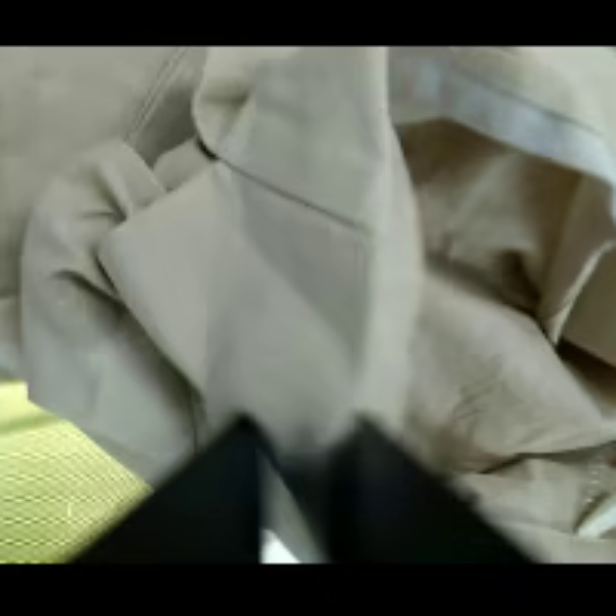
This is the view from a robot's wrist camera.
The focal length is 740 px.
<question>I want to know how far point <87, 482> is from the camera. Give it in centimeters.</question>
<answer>approx. 24.2cm</answer>
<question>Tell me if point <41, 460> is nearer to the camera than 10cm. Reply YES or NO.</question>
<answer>NO</answer>
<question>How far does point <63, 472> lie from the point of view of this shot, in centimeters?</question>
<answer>approx. 23.9cm</answer>
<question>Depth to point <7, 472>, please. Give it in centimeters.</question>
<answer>approx. 23.3cm</answer>
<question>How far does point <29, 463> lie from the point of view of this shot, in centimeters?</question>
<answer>approx. 23.5cm</answer>
